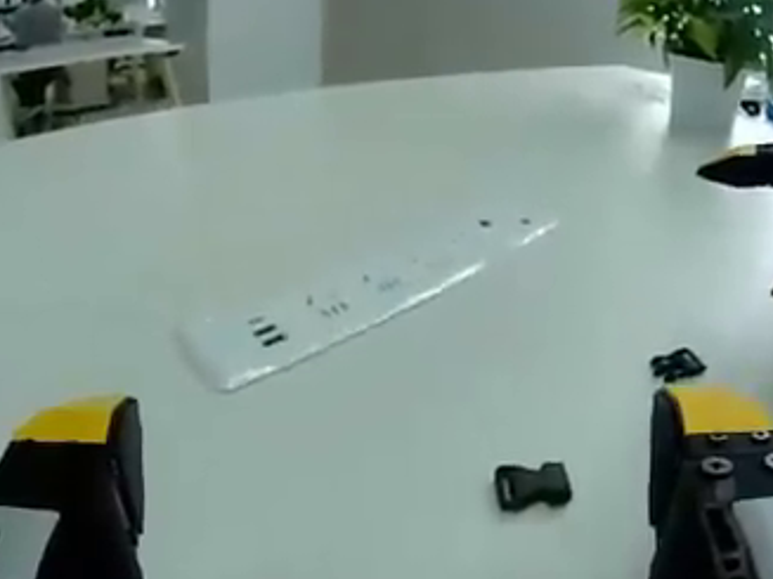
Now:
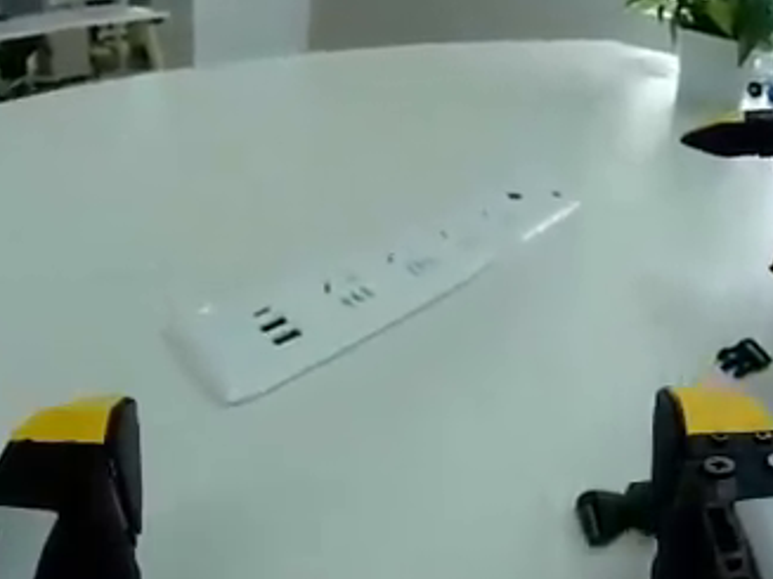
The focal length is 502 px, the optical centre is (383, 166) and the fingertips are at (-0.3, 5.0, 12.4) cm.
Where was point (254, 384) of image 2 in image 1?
[249, 373]
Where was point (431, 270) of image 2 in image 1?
[406, 285]
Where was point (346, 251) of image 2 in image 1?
[332, 270]
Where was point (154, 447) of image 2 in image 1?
[156, 445]
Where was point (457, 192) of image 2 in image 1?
[441, 217]
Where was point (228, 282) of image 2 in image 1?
[227, 296]
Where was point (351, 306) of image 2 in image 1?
[330, 315]
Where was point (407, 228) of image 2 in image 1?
[396, 247]
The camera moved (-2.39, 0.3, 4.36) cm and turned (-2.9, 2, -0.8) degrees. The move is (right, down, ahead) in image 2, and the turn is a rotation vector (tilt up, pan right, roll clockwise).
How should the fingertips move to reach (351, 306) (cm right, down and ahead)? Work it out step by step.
In image 1: (330, 315)
Lens distortion: small
Corrected for the turn = (330, 315) rotated by (2.9, -2, 0.8) degrees = (311, 287)
Shift in x = 311 − 351 = -40 px
Pixels from centre = 311 − 383 = -72 px
Depth = (focal length × move right − pixels from centre × move ahead) / shift = (502 × (-2.39) − (-72) × 4.36) / (-40) = (-1199.78 − (-313.92)) / (-40) = -885.86 / (-40) = 22.1 cm
Right of the camera ≈ -1.5 cm
Down from the camera ≈ 6.3 cm
Offset = (right, down, depth) − fingertips = (-1.5, 6.3, 22.1) − (-0.3, 5.0, 12.4) = (-1.2, 1.3, 9.7) cm
Between the fingers? no
